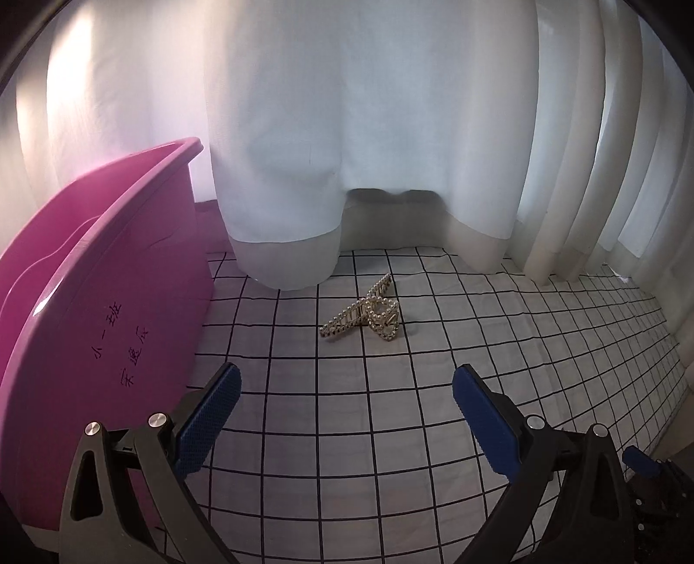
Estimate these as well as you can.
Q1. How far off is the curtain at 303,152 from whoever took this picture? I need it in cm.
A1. 22.0 centimeters.

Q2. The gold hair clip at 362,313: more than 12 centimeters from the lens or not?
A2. yes

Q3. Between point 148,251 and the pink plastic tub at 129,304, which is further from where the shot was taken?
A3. Point 148,251.

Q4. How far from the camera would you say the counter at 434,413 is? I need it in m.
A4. 0.220 meters or so.

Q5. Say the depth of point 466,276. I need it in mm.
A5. Around 345 millimeters.

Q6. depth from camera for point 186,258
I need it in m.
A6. Maybe 0.221 meters.

